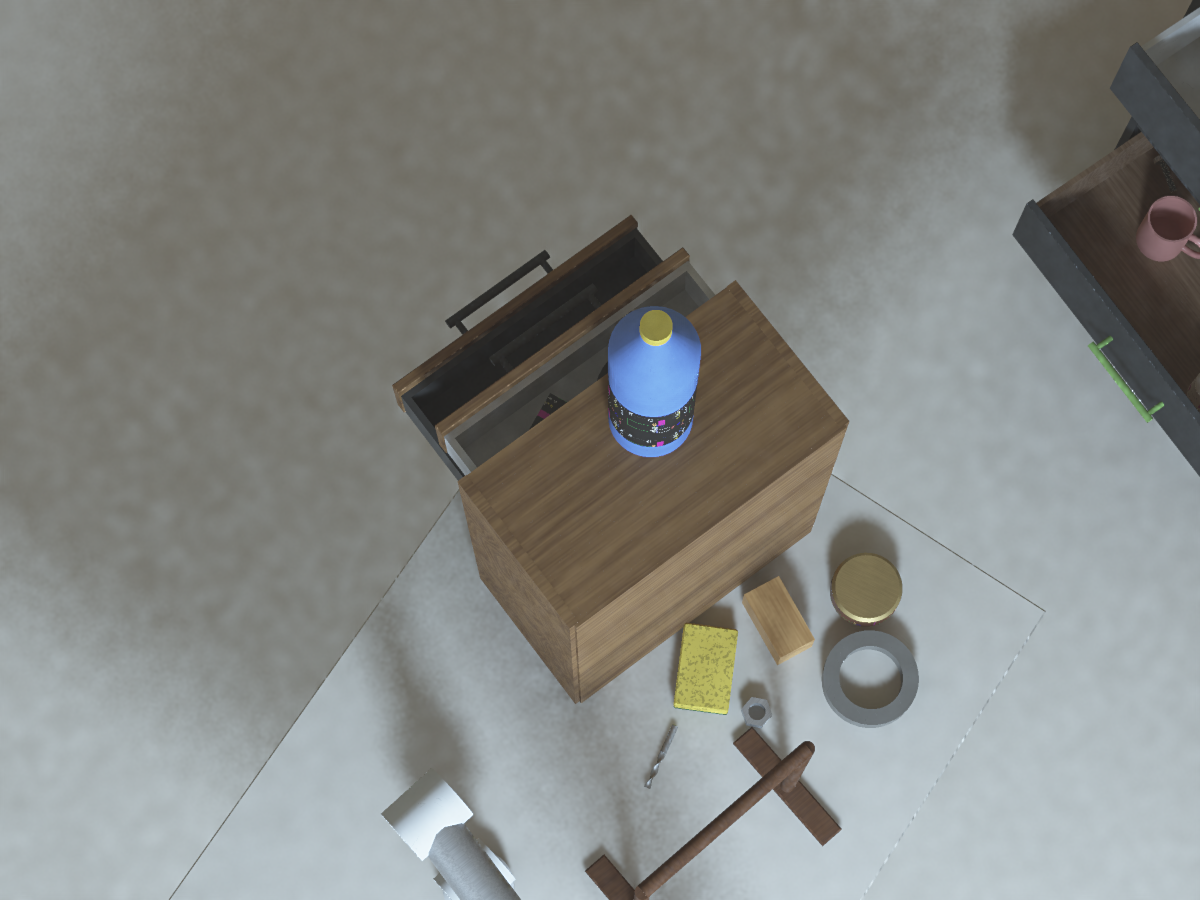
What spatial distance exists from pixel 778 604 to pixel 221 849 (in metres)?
0.718

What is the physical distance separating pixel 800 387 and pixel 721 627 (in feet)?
1.625

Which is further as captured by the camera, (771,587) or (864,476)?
(864,476)

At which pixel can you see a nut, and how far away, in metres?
[759,703], 3.037 metres

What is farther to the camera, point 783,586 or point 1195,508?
point 1195,508

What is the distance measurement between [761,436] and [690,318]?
146mm

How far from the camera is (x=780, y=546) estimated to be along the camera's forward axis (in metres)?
3.042

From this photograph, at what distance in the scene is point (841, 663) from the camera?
3041mm

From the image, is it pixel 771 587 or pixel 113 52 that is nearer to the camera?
pixel 771 587

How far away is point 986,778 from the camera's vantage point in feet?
12.390

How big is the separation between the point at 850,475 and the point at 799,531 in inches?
34.15

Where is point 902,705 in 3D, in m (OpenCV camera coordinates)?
(0.358, 0.303, 3.028)

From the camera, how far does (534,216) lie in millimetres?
4001

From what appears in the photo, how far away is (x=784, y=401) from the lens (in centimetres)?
264.4

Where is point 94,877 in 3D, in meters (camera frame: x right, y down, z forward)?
(-0.740, 0.626, 3.743)

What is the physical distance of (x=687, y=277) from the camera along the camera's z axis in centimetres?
272.6

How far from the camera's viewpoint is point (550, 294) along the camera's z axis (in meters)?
2.804

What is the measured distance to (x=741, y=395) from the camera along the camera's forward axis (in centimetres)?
264.6
